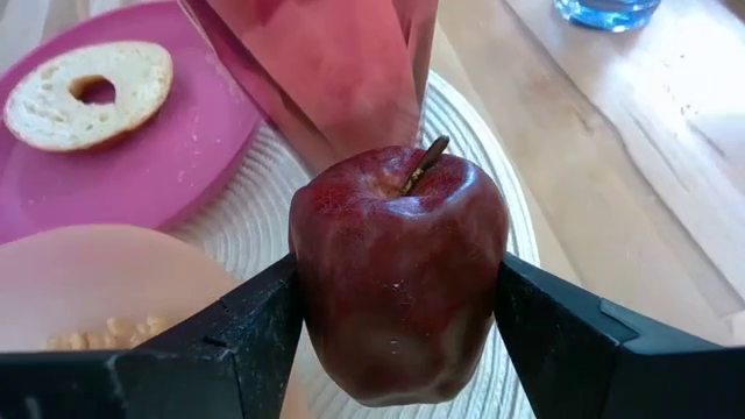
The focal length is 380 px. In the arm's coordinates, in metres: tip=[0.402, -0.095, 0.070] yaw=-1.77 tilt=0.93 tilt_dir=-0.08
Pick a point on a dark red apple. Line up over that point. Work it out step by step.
Dark red apple: at (397, 274)
Going straight down, the gripper lands at: (407, 273)
Error right in the image: about -0.001 m
Error up in the image: about -0.011 m
Image right, in the arm's axes = (cos(yaw), sin(yaw)) = (cos(-1.77), sin(-1.77)) = (-0.198, -0.980)
Image up, in the arm's axes = (-sin(yaw), cos(yaw)) = (0.980, -0.198)
Move = error right * image right + error up * image up = -0.001 * (-0.198, -0.980) + (-0.011) * (0.980, -0.198) = (-0.011, 0.003) m
Goal = tip + move = (0.402, -0.095) + (-0.011, 0.003) = (0.391, -0.092) m
Distance to move = sqrt((-0.011)^2 + 0.003^2) = 0.011 m
Lined up before moving (within 0.02 m)? 0.011 < 0.02, so yes
